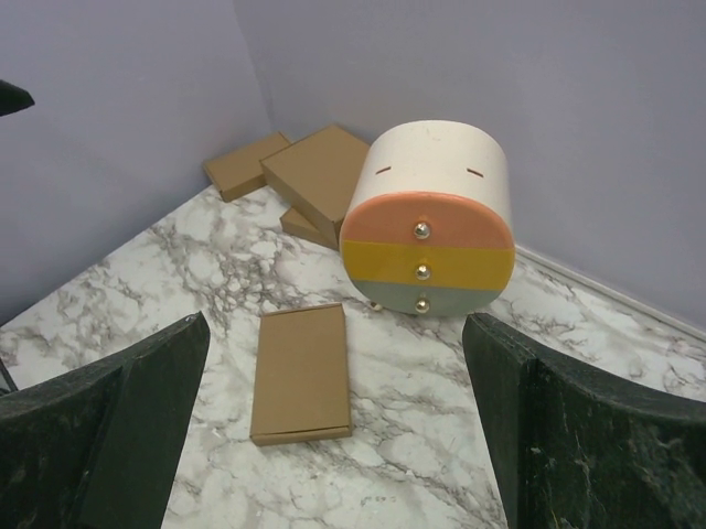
pixel column 172, row 243 or pixel column 556, row 233 farther away: pixel column 172, row 243
sensor-to-pixel column 627, row 160 distance (cm): 54.9
more distant of pixel column 143, row 505 / pixel column 230, row 122: pixel column 230, row 122
pixel column 172, row 243 ↔ pixel column 556, row 233 distance (cm): 72.2
camera-nearest of pixel column 252, row 154 and pixel column 393, row 254: pixel column 393, row 254
